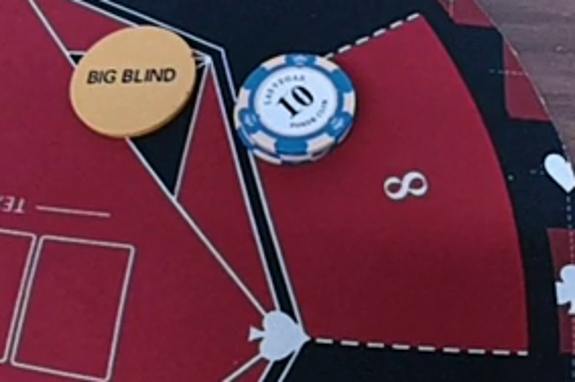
Give me the width of the chip near x=295, y=108, please.
0.041 m
From where this photo was taken, how far away is the chip near x=295, y=108?
0.231 m
